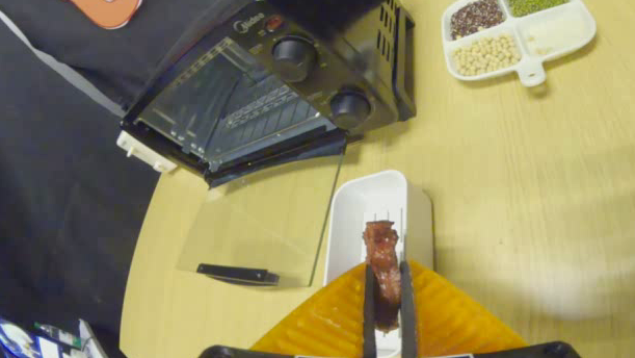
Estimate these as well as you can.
> Straight-line distance, the white rectangular dish at x=380, y=202 to the black toaster oven at x=297, y=55? Roughly is fine.
about 151 mm
> What's the depth of the white rectangular dish at x=380, y=202 in this frame? Roughly is fine.
about 277 mm
> Estimate depth: the surface at x=280, y=188. Roughly is fine.
about 420 mm
